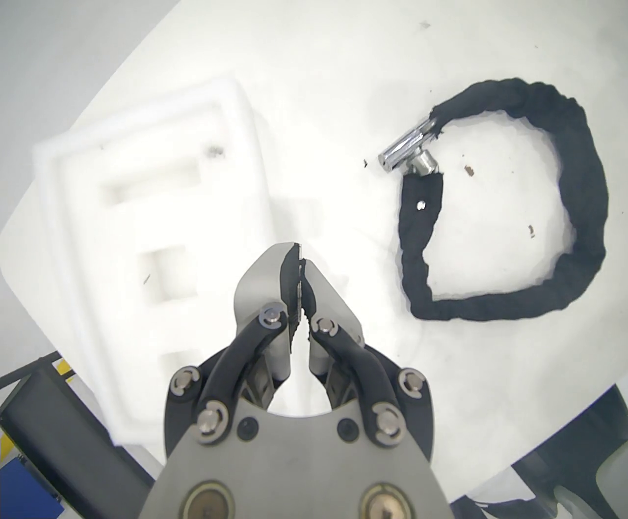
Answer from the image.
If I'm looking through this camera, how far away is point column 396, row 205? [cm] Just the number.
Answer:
21.4
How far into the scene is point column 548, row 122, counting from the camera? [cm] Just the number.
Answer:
18.2
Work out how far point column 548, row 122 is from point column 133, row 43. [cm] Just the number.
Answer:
39.3
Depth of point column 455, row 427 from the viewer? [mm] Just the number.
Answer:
236
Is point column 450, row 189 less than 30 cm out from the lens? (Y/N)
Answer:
Y
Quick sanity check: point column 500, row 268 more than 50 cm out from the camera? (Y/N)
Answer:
N
